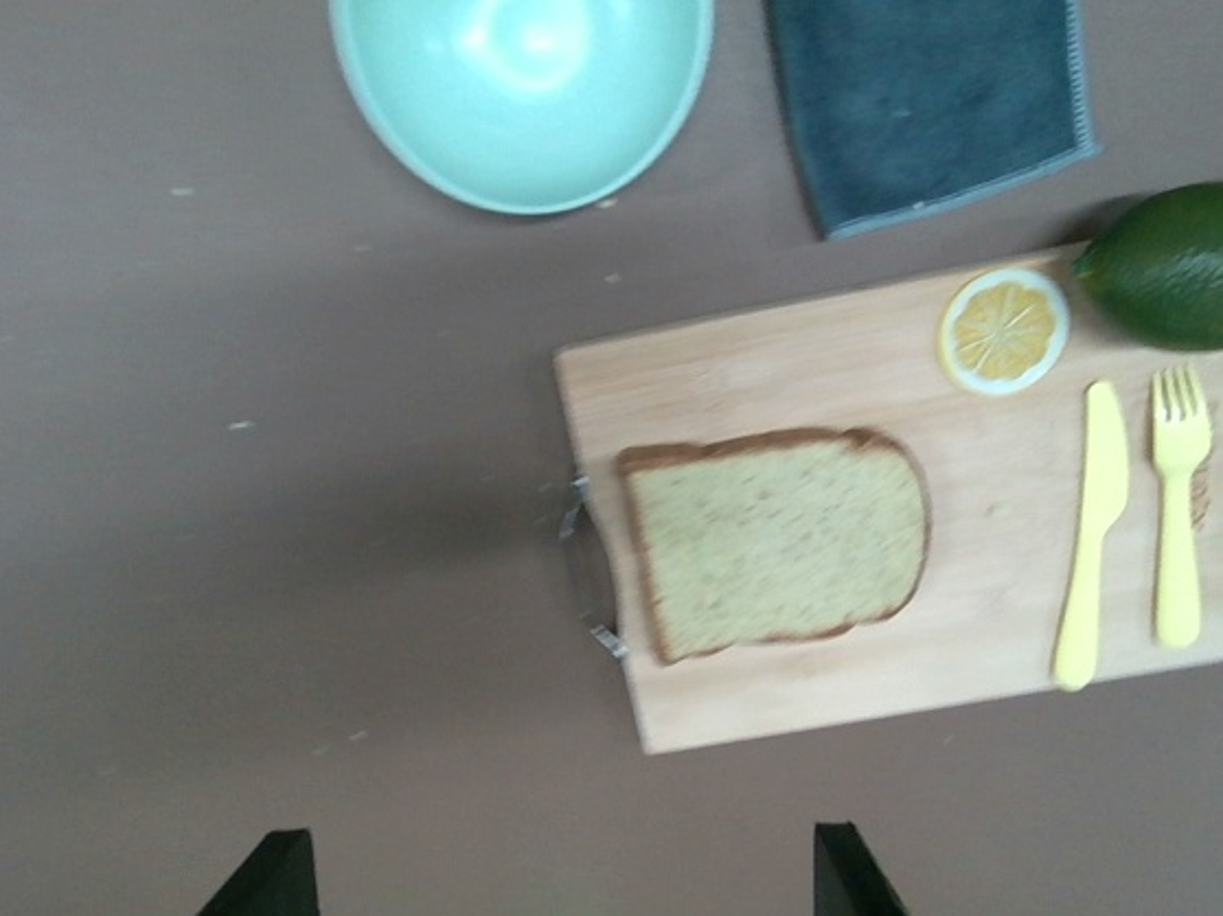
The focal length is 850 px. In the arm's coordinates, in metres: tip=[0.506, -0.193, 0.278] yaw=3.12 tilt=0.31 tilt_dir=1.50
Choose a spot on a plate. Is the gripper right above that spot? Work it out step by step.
Plate: at (527, 108)
Going straight down, the gripper lands at: (601, 423)
Gap right in the image: about -0.029 m
Gap up in the image: about 0.138 m
Image right, in the arm's axes = (cos(yaw), sin(yaw)) = (cos(3.12), sin(3.12)) = (-1.000, 0.022)
Image up, in the arm's axes = (-sin(yaw), cos(yaw)) = (-0.022, -1.000)
Move = gap right * image right + gap up * image up = -0.029 * (-1.000, 0.022) + 0.138 * (-0.022, -1.000) = (0.026, -0.139) m
Goal = tip + move = (0.506, -0.193) + (0.026, -0.139) = (0.532, -0.332) m
Distance to move = sqrt(0.026^2 + (-0.139)^2) = 0.141 m
Lined up (within 0.02 m)? 0.141 >= 0.02, so no
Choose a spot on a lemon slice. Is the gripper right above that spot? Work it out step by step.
Lemon slice: at (1004, 327)
Going straight down, the gripper lands at: (601, 423)
Gap right in the image: about 0.185 m
Gap up in the image: about 0.047 m
Image right, in the arm's axes = (cos(yaw), sin(yaw)) = (cos(3.12), sin(3.12)) = (-1.000, 0.022)
Image up, in the arm's axes = (-sin(yaw), cos(yaw)) = (-0.022, -1.000)
Move = gap right * image right + gap up * image up = 0.185 * (-1.000, 0.022) + 0.047 * (-0.022, -1.000) = (-0.186, -0.043) m
Goal = tip + move = (0.506, -0.193) + (-0.186, -0.043) = (0.320, -0.236) m
Distance to move = sqrt((-0.186)^2 + (-0.043)^2) = 0.191 m
Lined up (within 0.02 m)? 0.191 >= 0.02, so no
